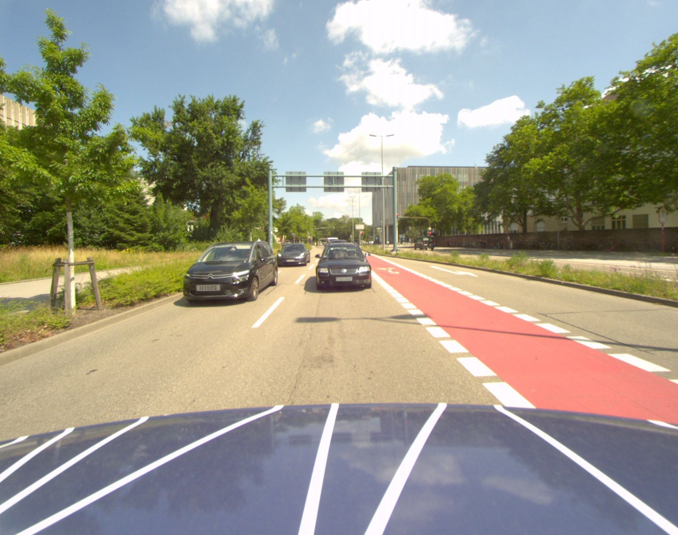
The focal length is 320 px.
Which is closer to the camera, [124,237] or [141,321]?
[141,321]

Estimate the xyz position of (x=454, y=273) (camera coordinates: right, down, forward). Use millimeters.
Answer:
(5104, 235, 14151)

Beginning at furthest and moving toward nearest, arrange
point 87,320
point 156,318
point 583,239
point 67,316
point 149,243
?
point 583,239 > point 149,243 > point 156,318 > point 87,320 > point 67,316

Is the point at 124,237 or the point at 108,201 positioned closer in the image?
the point at 108,201

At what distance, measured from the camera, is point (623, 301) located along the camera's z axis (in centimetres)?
745

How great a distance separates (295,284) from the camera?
1225 centimetres

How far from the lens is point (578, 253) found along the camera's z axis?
99.7 ft

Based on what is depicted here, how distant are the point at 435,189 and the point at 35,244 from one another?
206 ft

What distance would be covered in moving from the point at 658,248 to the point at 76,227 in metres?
49.7

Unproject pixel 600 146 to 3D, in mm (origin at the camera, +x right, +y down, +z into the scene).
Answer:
(22054, -10260, 26397)

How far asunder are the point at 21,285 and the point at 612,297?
17910mm

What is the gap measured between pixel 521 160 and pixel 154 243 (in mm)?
39597

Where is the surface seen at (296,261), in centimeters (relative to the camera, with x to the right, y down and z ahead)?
(-254, -37, 1914)

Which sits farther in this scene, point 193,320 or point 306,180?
point 306,180

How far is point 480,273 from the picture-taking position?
13981mm

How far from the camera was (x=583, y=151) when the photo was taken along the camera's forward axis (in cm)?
2850

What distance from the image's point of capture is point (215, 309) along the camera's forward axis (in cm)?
817

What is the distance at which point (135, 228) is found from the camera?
2514 centimetres

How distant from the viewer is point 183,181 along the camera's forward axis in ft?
110

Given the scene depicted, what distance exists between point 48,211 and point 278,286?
78.6 ft

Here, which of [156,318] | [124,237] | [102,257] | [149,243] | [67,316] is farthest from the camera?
[149,243]

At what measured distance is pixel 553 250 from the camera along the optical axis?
117 ft

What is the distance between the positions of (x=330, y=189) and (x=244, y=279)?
67.1 ft
